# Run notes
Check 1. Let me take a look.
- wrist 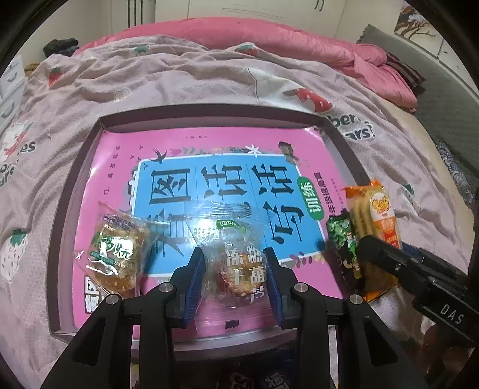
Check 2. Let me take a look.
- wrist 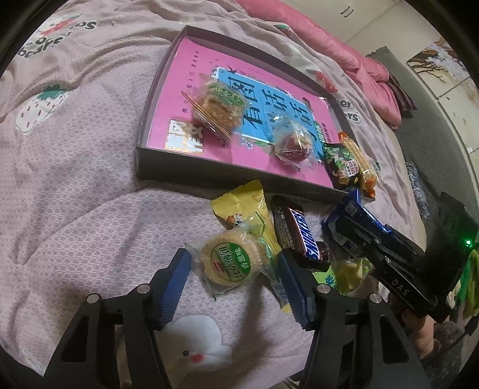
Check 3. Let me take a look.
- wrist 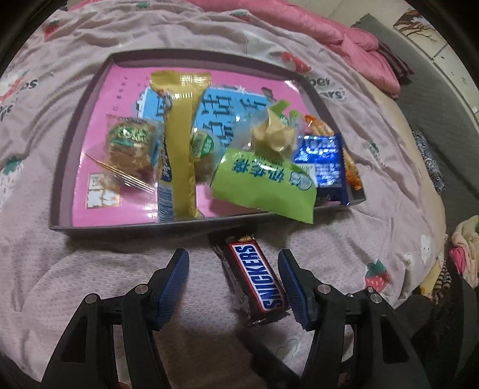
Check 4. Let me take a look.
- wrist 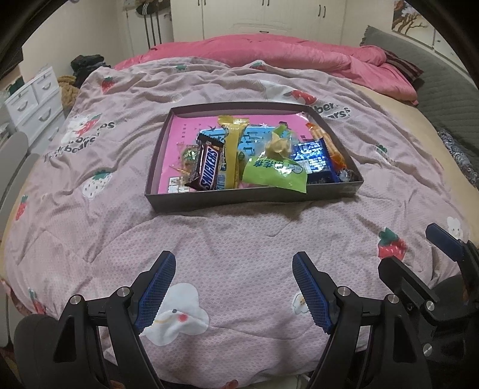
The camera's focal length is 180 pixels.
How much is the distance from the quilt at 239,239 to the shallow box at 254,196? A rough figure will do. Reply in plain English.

That's roughly 55 mm.

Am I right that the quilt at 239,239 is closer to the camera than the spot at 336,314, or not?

No

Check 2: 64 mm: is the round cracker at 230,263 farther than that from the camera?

Yes

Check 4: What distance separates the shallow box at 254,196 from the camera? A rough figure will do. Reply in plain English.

It's roughly 222 mm from the lens.

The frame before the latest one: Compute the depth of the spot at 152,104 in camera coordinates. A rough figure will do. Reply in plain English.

Approximately 163 mm.

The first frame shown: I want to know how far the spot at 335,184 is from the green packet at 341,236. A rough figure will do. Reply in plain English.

They're about 83 mm apart.

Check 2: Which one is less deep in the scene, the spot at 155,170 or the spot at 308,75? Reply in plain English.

The spot at 155,170 is in front.

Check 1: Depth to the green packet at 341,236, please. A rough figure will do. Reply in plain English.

Maybe 131 mm.

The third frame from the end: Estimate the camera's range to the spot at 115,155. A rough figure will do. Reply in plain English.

It's about 100 mm away.

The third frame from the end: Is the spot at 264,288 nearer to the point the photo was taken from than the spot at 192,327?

No

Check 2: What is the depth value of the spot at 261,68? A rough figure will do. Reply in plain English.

235 mm.

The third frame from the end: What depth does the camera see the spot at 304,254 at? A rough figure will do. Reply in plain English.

Roughly 120 mm from the viewpoint.

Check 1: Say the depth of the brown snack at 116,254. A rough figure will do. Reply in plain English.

That's 96 mm.

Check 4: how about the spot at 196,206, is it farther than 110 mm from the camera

Yes

